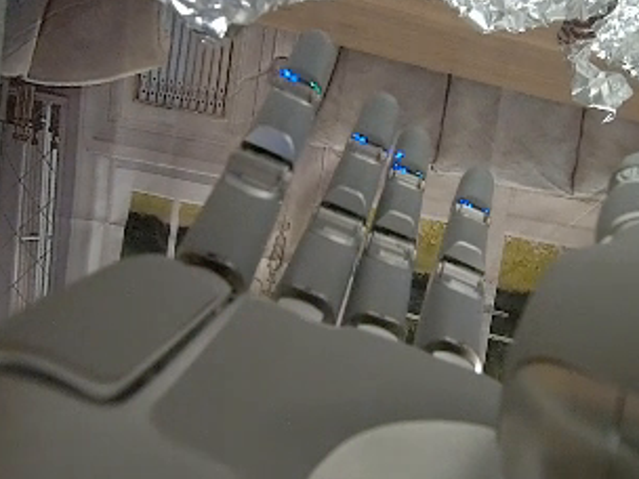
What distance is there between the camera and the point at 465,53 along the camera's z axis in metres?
0.501

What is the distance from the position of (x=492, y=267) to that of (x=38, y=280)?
653 millimetres

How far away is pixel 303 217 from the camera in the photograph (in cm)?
66.4

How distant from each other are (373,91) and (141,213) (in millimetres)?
374

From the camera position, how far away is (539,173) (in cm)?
56.7

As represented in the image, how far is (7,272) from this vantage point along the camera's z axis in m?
0.768

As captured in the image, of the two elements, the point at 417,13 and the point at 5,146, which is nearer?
the point at 417,13

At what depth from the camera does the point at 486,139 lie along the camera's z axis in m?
0.585

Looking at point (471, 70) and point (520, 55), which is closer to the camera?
point (520, 55)

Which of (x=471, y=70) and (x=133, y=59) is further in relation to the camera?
(x=133, y=59)

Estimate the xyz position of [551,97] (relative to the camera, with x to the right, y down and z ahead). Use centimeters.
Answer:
(30.1, -17.0, 55.7)

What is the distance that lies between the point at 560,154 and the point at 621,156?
77 mm

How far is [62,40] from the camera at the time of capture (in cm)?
70.4

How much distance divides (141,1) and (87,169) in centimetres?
23.3

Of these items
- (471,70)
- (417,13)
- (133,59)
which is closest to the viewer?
(417,13)

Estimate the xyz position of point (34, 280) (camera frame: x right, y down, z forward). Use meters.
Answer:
(-0.403, 0.053, 0.767)

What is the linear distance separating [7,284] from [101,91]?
0.296 meters

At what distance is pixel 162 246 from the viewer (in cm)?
72.5

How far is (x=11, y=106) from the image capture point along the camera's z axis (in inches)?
28.70

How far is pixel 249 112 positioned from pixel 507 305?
43.1 cm

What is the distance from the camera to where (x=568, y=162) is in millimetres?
556

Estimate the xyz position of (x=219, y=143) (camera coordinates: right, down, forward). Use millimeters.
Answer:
(-135, -126, 692)

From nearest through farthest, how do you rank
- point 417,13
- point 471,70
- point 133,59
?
point 417,13
point 471,70
point 133,59
